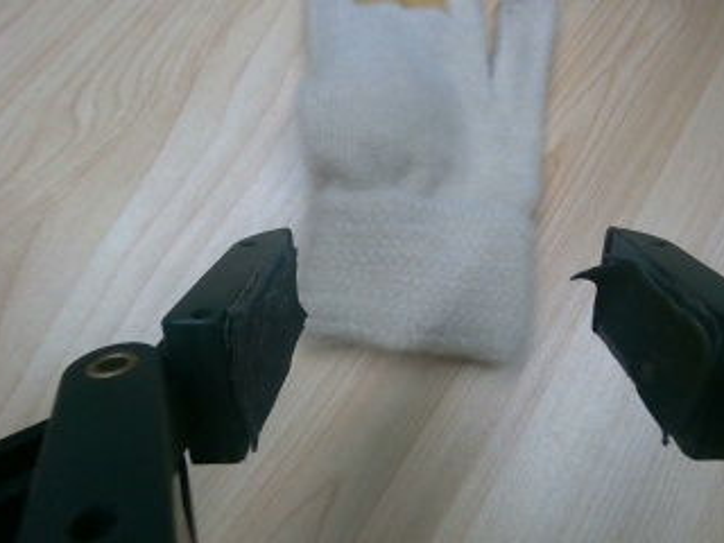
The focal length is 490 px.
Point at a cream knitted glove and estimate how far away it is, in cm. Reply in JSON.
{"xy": [421, 111], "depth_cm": 16.4}
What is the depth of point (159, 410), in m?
0.062
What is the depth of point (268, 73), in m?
0.194
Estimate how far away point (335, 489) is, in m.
0.145
